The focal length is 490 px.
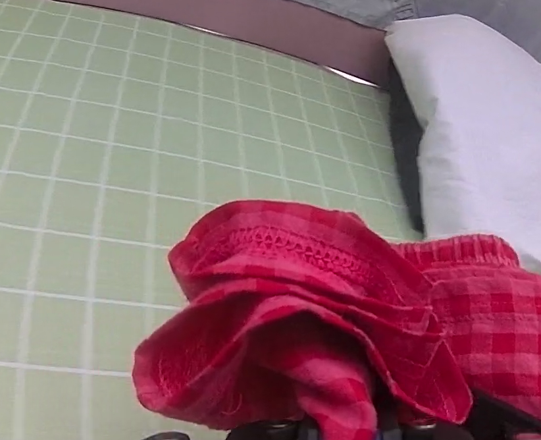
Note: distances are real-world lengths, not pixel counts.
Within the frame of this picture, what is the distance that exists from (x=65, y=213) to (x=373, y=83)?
18.04 inches

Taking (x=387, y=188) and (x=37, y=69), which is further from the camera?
(x=387, y=188)

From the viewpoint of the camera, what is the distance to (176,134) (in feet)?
1.35

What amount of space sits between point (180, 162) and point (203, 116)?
72 millimetres

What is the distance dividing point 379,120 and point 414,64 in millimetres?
102

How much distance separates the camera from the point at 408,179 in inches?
19.36

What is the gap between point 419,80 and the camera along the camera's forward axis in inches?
18.58

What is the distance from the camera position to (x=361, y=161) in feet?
1.64

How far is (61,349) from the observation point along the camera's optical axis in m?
0.25

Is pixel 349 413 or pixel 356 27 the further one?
pixel 356 27

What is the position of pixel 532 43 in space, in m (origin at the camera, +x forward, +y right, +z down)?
(0.602, 0.361, -0.267)

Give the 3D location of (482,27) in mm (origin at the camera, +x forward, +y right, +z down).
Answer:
(537, 250, -247)

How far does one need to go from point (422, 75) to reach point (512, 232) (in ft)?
0.61

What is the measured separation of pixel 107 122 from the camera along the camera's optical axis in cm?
38.8

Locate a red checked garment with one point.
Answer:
[353,315]

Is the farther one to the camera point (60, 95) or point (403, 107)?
point (403, 107)

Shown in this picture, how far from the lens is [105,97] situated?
0.41 meters

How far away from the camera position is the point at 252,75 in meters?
0.53
